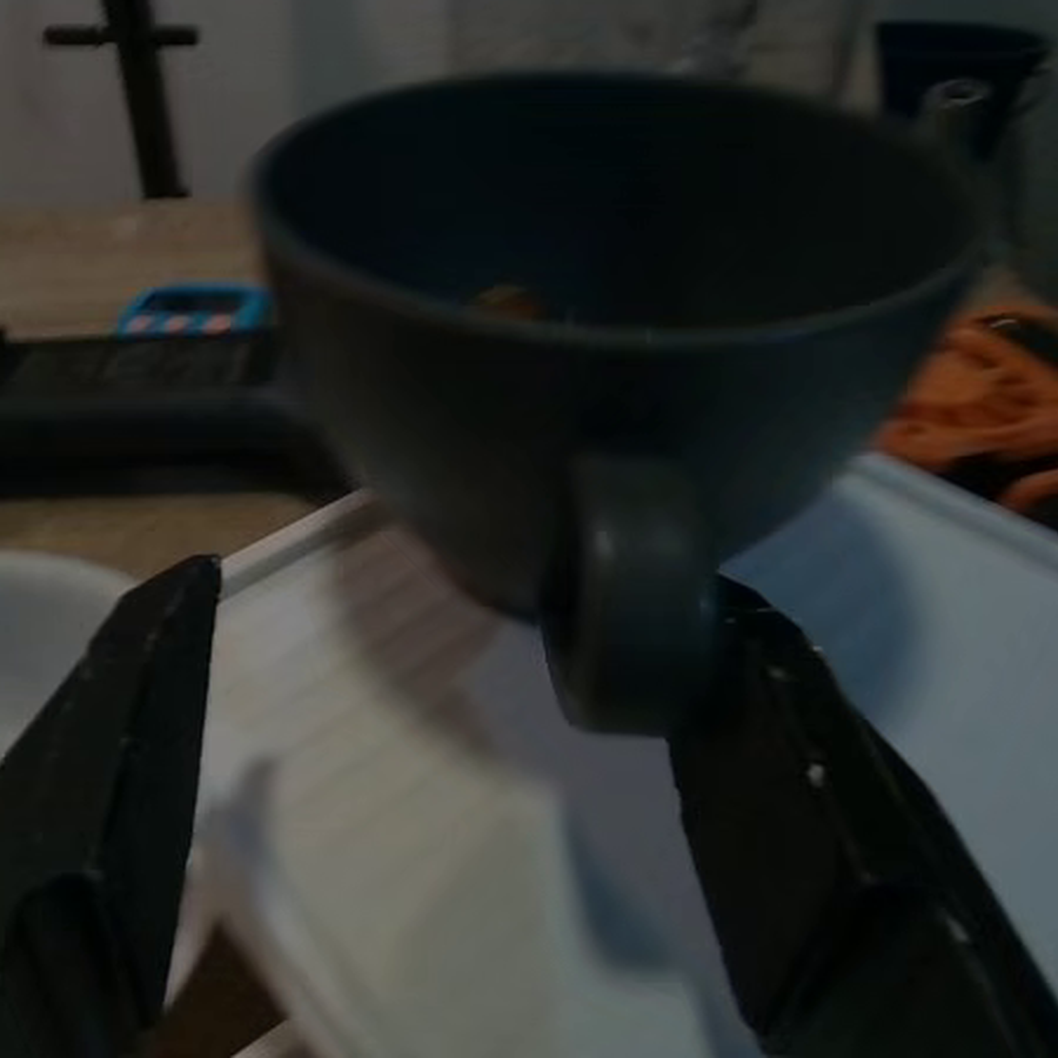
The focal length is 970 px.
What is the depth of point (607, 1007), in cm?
11.4
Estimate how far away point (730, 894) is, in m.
0.083
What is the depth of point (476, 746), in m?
0.144
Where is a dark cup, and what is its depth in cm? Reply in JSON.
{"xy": [619, 429], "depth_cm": 9.9}
